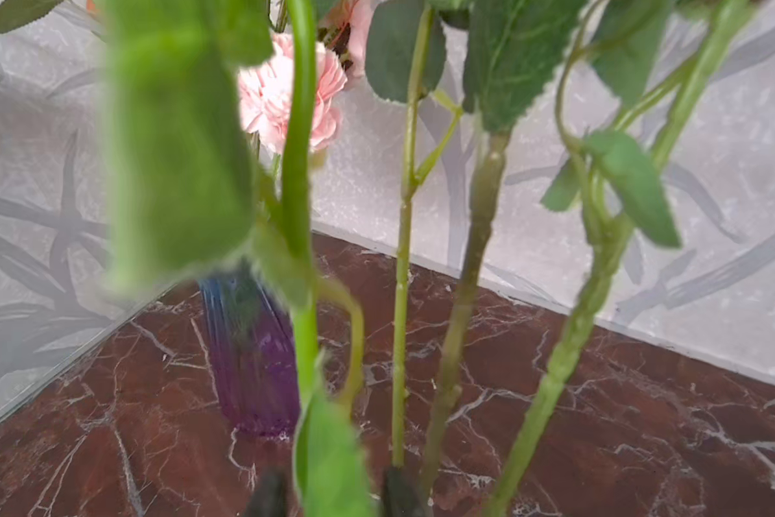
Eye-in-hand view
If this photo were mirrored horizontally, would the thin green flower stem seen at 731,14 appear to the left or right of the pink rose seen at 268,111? Left.
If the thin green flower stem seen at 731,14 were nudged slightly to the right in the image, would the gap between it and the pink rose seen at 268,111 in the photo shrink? No.
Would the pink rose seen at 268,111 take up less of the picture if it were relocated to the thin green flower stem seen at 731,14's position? No.
